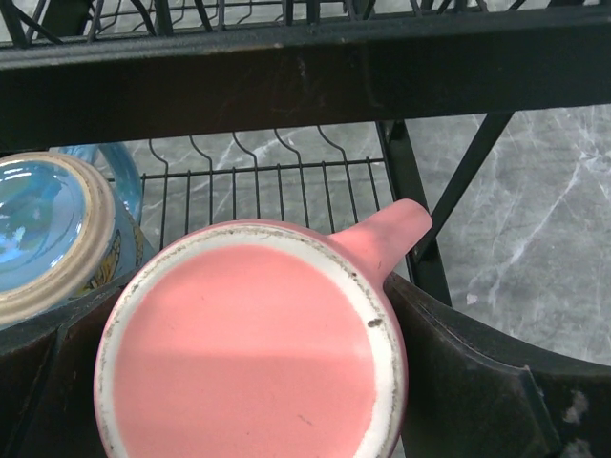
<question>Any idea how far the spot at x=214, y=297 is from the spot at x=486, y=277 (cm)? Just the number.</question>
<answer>26.9</answer>
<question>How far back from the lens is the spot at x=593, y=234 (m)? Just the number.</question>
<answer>0.333</answer>
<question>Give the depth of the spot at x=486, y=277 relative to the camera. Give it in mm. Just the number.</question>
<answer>313</answer>
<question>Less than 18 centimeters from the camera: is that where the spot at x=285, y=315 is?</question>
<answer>Yes.</answer>
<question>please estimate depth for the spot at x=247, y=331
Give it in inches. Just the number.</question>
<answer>3.6</answer>
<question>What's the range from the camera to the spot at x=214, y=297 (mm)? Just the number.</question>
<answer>92</answer>
